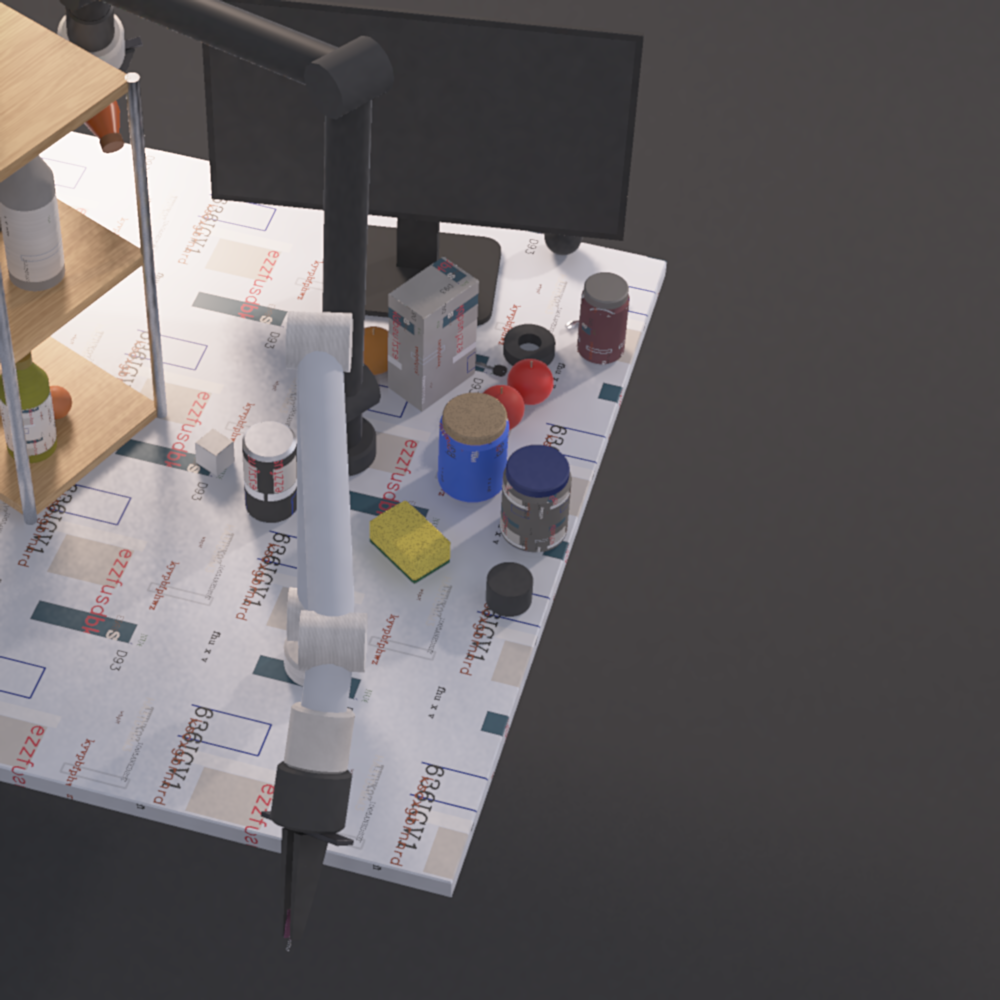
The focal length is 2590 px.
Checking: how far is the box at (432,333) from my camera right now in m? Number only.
3.24
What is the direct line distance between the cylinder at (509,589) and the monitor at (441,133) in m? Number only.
0.62
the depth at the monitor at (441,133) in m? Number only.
3.30
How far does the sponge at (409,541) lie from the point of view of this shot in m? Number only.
3.14
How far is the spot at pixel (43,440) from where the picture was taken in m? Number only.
3.21
